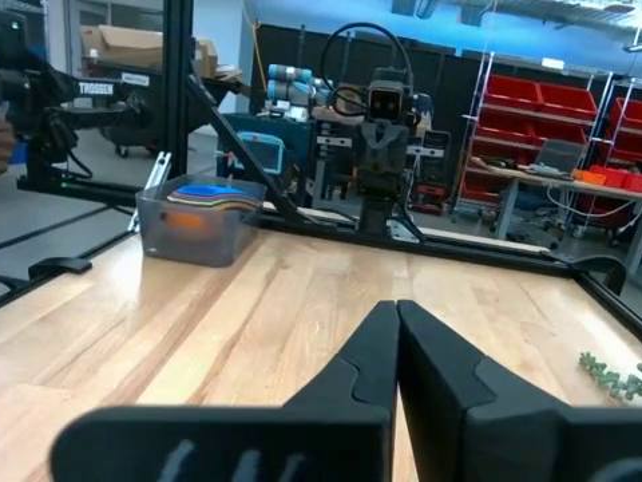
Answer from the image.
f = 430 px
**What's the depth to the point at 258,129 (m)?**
2.67 meters.

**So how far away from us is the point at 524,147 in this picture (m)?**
3.69 meters.

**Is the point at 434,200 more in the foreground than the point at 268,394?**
No.

